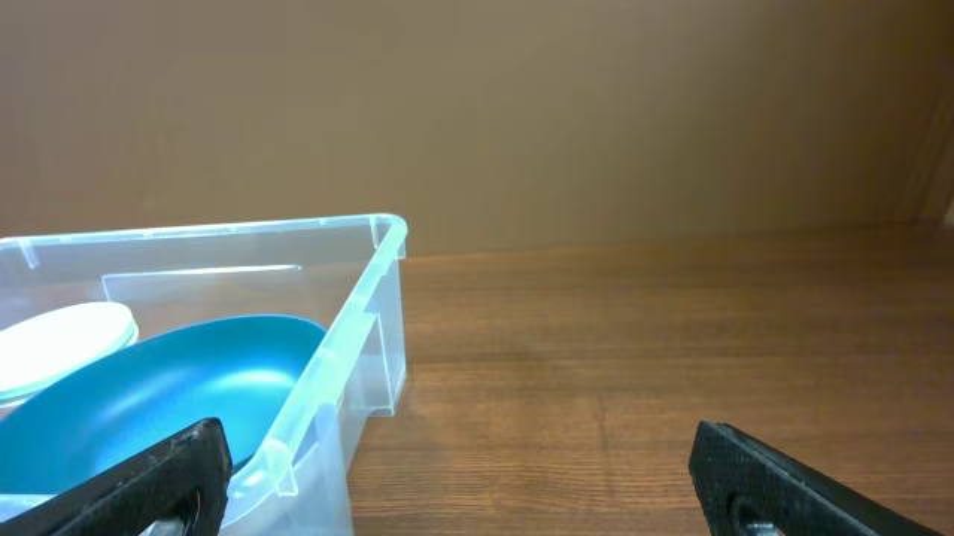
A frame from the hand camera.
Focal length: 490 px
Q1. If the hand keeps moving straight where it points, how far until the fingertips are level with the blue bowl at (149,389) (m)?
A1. ~0.215 meters

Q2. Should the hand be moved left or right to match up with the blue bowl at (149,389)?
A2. Left

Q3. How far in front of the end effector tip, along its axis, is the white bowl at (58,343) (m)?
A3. ~0.243 meters

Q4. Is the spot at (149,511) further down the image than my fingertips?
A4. Yes

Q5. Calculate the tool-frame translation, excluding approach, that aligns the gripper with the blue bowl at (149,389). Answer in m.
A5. Left: 0.243 meters / down: 0.162 meters

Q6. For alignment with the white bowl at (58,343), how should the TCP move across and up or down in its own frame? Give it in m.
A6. Left: 0.327 meters / down: 0.140 meters

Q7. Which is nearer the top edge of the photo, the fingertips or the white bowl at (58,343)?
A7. The white bowl at (58,343)

